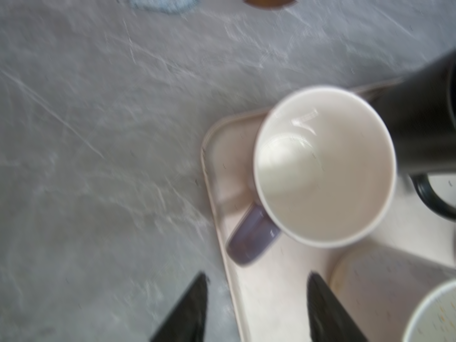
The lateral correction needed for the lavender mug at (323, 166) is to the right.
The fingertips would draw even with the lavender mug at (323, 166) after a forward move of 12.2 centimetres.
